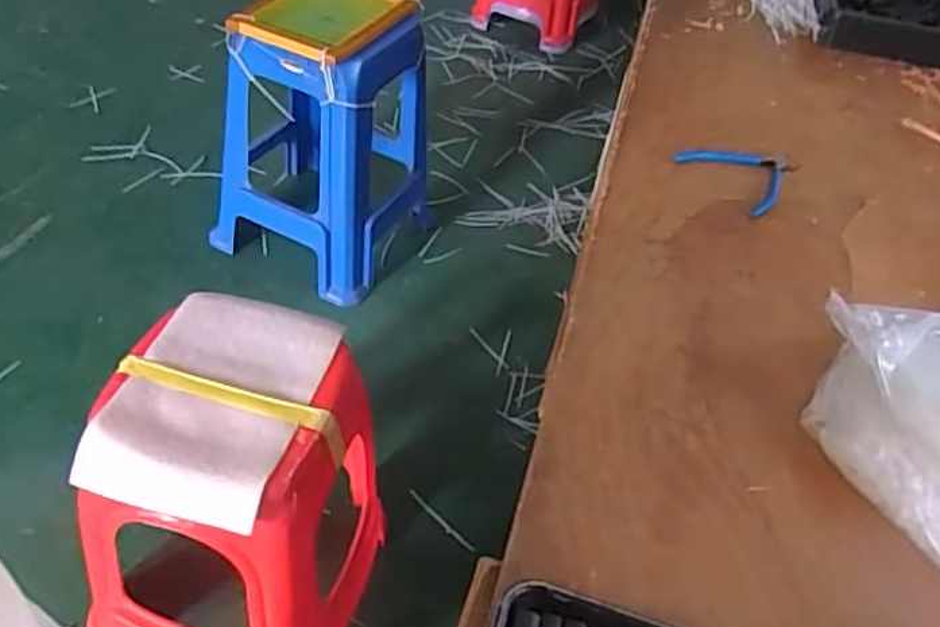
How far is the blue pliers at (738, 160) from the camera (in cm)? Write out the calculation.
Edges: (683, 151), (768, 213)
Real size parallel to the image plane ≈ 12.3 cm
Apparent size = √((768 − 683)² + (213 − 151)²) = 105 px
Focal length ≈ 800 px
Distance from the camera = focal length × real size / apparent size = 800 × 12.3 / 105 = 93.7 cm
